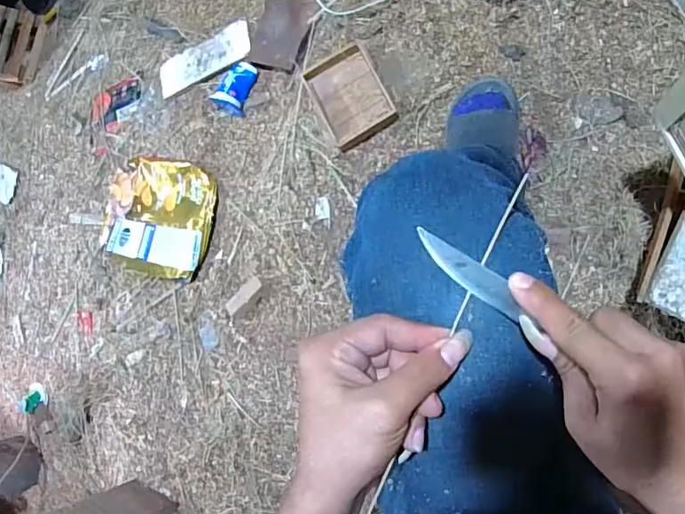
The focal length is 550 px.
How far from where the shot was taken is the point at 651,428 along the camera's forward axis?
0.243 metres

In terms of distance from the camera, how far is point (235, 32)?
99.8 centimetres

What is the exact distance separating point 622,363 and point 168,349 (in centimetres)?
92.4

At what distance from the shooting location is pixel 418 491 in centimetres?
35.3

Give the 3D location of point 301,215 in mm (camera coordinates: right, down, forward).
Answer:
(-71, -71, 933)

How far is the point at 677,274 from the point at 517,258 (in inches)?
12.84

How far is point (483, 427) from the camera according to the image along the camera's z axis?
0.323 m

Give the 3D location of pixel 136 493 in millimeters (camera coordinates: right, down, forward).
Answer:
(-411, 427, 923)

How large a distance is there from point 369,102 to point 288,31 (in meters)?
0.214

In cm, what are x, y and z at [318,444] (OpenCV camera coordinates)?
(-1.6, 10.4, 29.6)

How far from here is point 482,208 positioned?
12.94 inches

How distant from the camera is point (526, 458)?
0.319 m

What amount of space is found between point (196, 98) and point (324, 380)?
898 mm

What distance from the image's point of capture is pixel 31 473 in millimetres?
1134

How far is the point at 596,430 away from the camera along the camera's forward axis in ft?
0.863

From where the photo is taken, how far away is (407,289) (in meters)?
0.328
